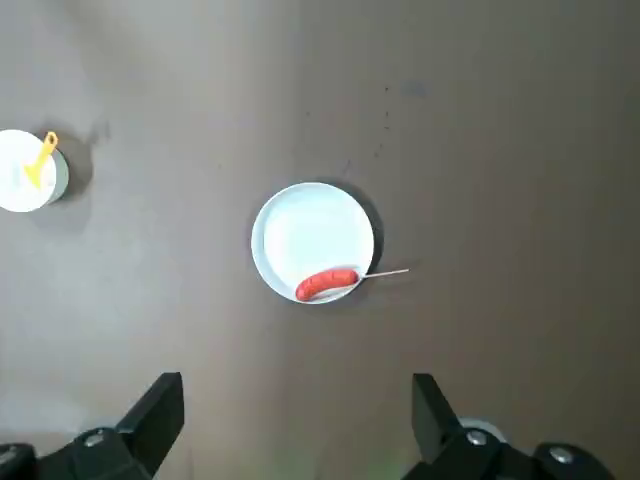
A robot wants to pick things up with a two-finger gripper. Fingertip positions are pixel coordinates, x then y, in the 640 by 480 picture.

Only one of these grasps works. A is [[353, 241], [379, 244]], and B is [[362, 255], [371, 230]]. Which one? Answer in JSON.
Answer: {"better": "A", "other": "too_narrow"}

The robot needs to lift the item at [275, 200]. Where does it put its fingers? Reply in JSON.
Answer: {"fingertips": [[305, 268], [344, 302]]}

